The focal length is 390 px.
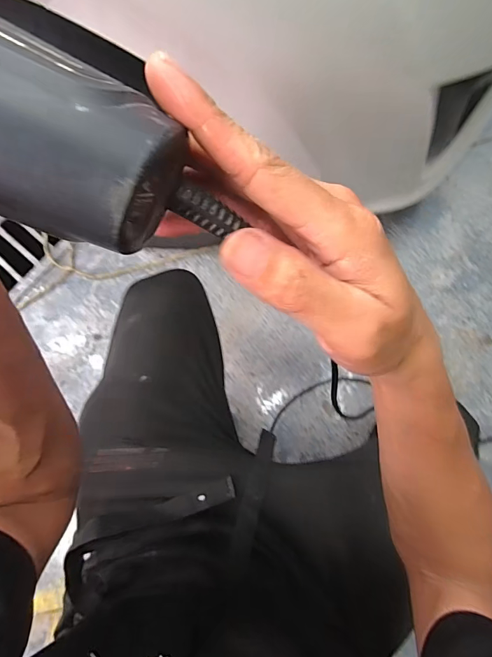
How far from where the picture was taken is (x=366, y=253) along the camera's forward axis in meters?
0.153

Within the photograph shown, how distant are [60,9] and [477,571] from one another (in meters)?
0.528

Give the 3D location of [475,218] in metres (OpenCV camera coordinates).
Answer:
(0.526, -0.253, 0.838)

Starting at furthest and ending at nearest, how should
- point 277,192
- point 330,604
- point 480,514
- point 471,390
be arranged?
point 471,390, point 330,604, point 480,514, point 277,192

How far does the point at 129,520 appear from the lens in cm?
46.7

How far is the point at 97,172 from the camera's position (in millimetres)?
120

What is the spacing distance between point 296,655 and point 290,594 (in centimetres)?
21.7

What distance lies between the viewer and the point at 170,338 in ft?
1.584

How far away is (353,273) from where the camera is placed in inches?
6.17

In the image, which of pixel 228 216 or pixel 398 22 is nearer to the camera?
pixel 228 216

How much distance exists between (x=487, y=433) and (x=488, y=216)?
0.476m

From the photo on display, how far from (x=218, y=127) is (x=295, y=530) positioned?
0.493m

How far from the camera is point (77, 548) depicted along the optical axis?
1.535ft

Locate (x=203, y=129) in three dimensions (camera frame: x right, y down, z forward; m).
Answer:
(-0.015, -0.071, 0.135)

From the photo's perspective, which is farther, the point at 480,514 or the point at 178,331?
the point at 178,331

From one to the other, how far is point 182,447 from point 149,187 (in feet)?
1.341

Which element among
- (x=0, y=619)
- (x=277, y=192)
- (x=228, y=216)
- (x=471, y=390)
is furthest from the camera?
(x=471, y=390)

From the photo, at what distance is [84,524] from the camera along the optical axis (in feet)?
1.558

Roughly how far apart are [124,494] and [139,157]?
45.3 cm

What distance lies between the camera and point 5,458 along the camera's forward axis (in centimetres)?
25.9

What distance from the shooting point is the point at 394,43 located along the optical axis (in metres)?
0.306

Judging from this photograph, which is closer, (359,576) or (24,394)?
(24,394)

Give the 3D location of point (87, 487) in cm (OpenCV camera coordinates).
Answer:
(-18.3, 18.3, 48.6)
